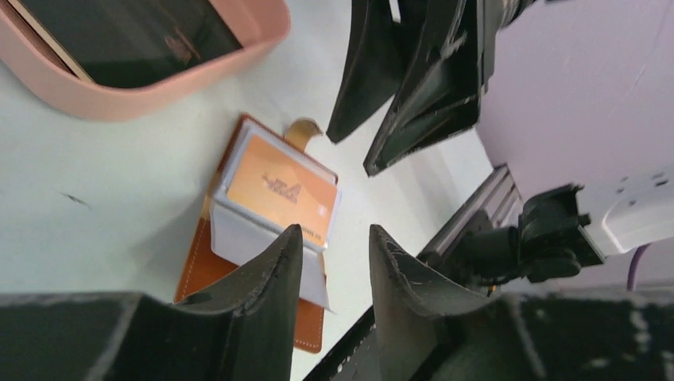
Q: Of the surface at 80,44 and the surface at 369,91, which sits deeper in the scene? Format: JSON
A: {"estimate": "surface at 369,91"}
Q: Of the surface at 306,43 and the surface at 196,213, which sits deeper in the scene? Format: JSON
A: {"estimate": "surface at 306,43"}
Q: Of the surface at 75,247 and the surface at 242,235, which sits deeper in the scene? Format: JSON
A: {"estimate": "surface at 242,235"}
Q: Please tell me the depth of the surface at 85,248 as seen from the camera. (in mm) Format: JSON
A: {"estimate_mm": 175}
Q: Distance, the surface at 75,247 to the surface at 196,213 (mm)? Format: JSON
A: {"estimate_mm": 66}
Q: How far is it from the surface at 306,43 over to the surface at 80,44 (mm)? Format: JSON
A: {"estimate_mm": 212}
